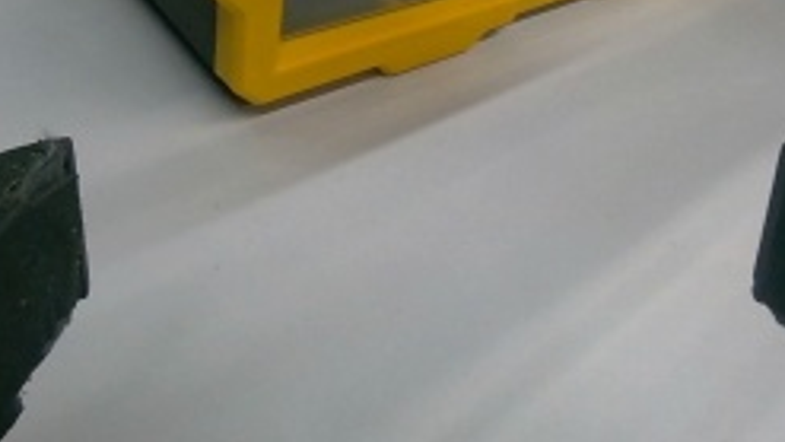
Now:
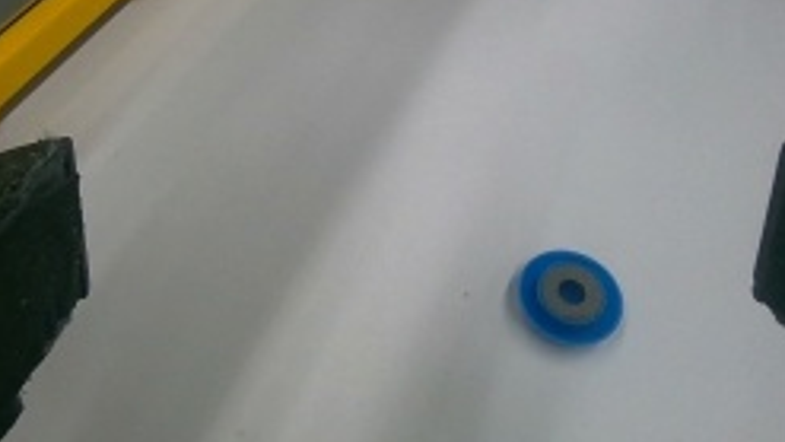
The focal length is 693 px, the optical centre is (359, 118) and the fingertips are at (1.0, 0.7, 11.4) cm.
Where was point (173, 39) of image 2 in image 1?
[619, 30]
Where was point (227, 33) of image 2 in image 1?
[658, 41]
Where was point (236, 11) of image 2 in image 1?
[665, 32]
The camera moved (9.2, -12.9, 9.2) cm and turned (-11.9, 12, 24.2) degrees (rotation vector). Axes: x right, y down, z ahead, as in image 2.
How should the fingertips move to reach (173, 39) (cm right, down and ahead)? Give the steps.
Match in image 1: (619, 30)
Lens distortion: small
Without the rotation = (619, 30) rotated by (11.9, -12, -24.2) degrees = (389, -183)
Shift in y = -183 − 39 = -222 px
Pixels from centre = -183 − 118 = -301 px
Depth = (focal length × move down − pixels from centre × move ahead) / shift = (693 × (-12.9) − (-301) × 9.2) / (-222) = (-8939.7 − (-2769.2)) / (-222) = -6170.5 / (-222) = 27.8 cm
Right of the camera = (x − centre x) × depth / focal length = (173 − 359) × 27.8 / 693 = -7.5 cm
Down from the camera = (y − centre y) × depth / focal length = (39 − 118) × 27.8 / 693 = -3.2 cm
Offset = (right, down, depth) − fingertips = (-7.5, -3.2, 27.8) − (1.0, 0.7, 11.4) = (-8.5, -3.9, 16.4) cm
Between the fingers? no
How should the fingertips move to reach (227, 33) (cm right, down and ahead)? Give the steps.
Match in image 1: (658, 41)
Lens distortion: small
Without the rotation = (658, 41) rotated by (11.9, -12, -24.2) degrees = (428, -186)
Shift in y = -186 − 33 = -219 px
Pixels from centre = -186 − 118 = -304 px
Depth = (focal length × move down − pixels from centre × move ahead) / shift = (693 × (-12.9) − (-304) × 9.2) / (-219) = (-8939.7 − (-2796.8)) / (-219) = -6142.9 / (-219) = 28.0 cm
Right of the camera = (x − centre x) × depth / focal length = (227 − 359) × 28.0 / 693 = -5.3 cm
Down from the camera = (y − centre y) × depth / focal length = (33 − 118) × 28.0 / 693 = -3.4 cm
Offset = (right, down, depth) − fingertips = (-5.3, -3.4, 28.0) − (1.0, 0.7, 11.4) = (-6.3, -4.1, 16.6) cm
Between the fingers? no
